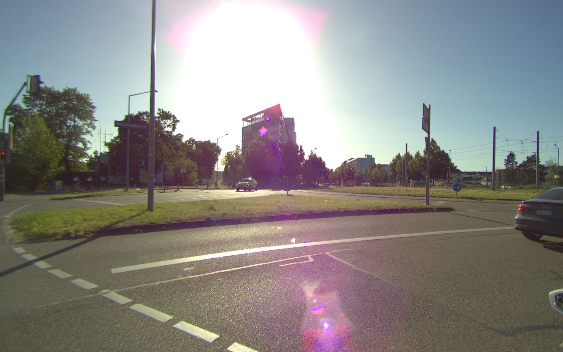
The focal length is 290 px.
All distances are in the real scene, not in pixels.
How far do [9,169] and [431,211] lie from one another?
3217cm

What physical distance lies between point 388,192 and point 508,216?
729 inches

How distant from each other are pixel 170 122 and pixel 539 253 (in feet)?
207

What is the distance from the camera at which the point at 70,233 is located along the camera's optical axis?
6.43m

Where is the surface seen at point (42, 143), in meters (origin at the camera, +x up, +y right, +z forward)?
(3.23, -23.72, 28.37)

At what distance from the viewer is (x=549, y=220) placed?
20.4ft

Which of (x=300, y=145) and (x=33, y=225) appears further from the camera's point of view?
(x=300, y=145)

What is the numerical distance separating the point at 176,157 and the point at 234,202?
62.2m

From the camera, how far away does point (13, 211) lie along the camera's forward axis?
34.0ft

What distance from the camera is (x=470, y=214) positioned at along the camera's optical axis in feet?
37.8

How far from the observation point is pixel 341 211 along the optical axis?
11.4 meters

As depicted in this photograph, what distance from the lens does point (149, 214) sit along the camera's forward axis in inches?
349

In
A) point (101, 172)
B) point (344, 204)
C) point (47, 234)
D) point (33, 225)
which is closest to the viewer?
point (47, 234)

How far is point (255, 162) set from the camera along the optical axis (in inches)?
2618

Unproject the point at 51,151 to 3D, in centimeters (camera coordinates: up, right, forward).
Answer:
(255, -2330, 2898)

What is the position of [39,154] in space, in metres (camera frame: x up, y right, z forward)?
(2.22, -23.85, 28.17)

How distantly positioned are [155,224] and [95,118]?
7477 centimetres

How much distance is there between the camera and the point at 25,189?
25482mm

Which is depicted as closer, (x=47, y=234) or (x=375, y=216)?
(x=47, y=234)

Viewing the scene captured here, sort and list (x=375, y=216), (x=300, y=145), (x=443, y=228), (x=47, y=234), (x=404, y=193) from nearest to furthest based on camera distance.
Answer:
(x=47, y=234) → (x=443, y=228) → (x=375, y=216) → (x=404, y=193) → (x=300, y=145)

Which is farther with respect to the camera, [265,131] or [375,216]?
[265,131]

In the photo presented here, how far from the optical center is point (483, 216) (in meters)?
11.3

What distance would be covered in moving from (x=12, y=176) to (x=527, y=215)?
3403 cm
